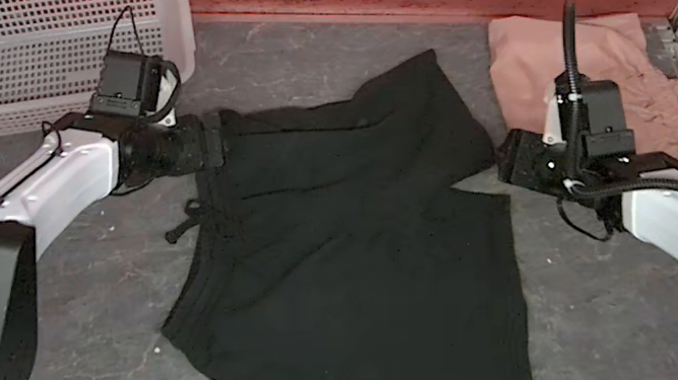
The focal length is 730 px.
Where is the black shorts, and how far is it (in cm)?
(349, 246), 94.5 cm
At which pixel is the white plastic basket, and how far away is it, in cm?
(18, 51), 118.4 cm
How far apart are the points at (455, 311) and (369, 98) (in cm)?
34.7
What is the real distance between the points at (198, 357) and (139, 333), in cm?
8.4
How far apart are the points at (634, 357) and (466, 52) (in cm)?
51.4
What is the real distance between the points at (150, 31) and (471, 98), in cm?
52.8
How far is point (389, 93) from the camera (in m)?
1.114
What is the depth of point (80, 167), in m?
0.623
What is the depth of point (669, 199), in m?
0.615
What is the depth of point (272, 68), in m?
1.179
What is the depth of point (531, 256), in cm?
96.8
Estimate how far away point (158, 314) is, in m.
0.912
